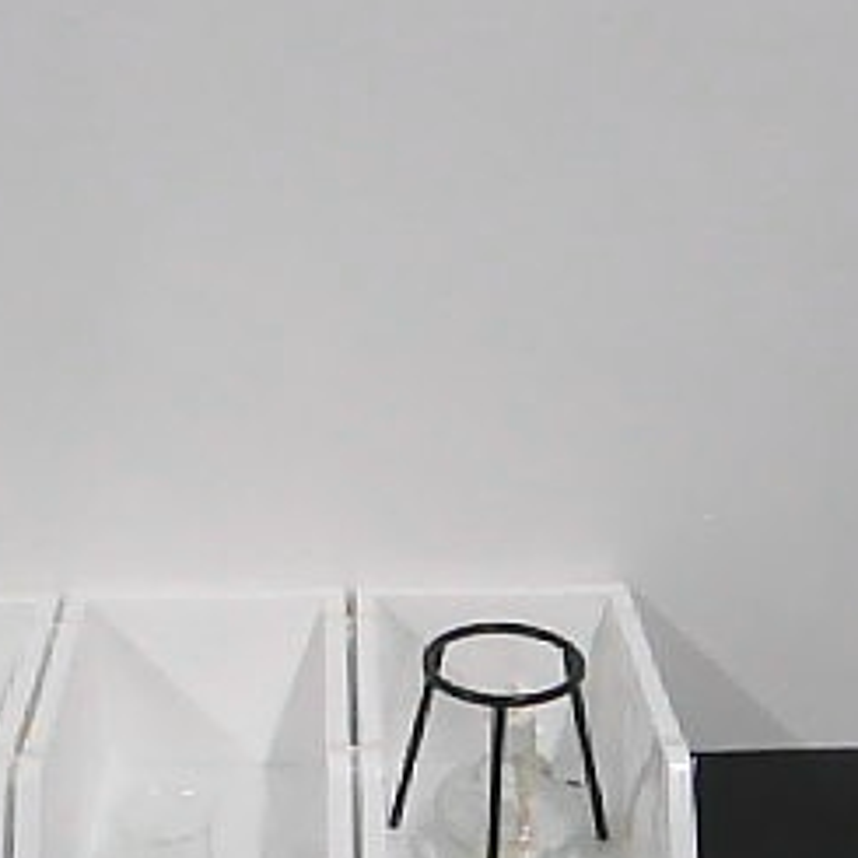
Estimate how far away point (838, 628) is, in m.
0.981
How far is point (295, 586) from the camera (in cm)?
95.8
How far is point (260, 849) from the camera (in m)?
0.924
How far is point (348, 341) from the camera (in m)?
0.909
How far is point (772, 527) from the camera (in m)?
0.953
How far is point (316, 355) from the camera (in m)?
0.909
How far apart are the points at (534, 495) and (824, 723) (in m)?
0.225
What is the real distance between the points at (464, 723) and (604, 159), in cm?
32.1
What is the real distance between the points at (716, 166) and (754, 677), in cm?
29.1
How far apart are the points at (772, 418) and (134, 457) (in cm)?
34.4
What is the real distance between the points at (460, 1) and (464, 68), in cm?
3.1
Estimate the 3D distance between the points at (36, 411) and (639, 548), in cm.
33.7
